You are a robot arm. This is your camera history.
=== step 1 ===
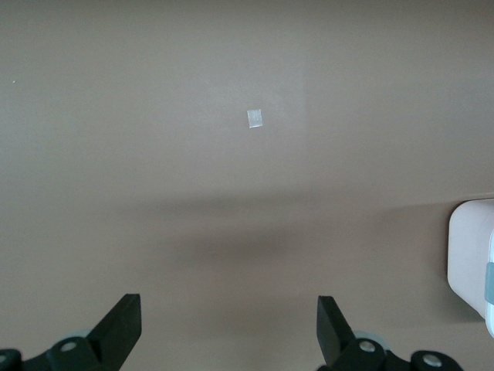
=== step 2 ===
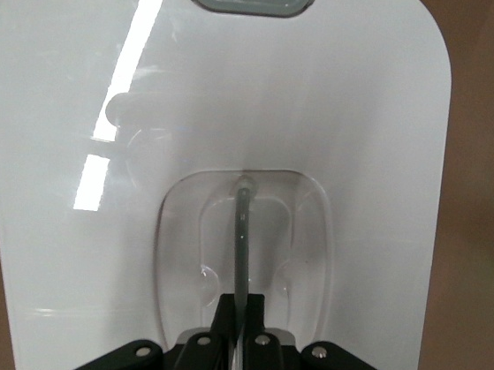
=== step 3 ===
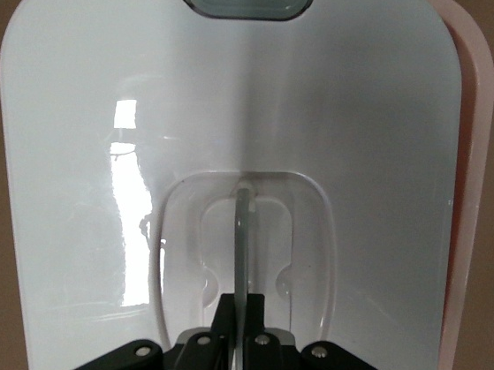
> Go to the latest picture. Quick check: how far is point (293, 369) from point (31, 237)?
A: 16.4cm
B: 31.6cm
A
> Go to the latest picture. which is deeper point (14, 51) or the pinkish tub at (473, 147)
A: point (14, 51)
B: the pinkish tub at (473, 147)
B
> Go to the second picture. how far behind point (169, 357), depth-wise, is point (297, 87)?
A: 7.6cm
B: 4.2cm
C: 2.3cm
A
